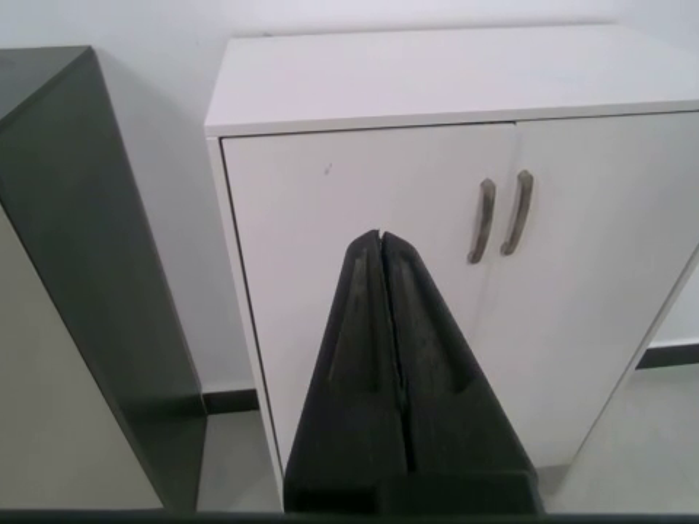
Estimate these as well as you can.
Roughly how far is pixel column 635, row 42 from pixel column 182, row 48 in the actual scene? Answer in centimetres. Roughly 50.0 cm in a straight line.
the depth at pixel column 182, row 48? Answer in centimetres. Approximately 54.9 cm.
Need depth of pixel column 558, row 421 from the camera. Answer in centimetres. About 67.4 cm.
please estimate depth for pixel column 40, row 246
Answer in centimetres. It's 40.5 cm away.
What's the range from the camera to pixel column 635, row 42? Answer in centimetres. It's roughly 52.5 cm from the lens.
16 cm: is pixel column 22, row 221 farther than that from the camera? yes
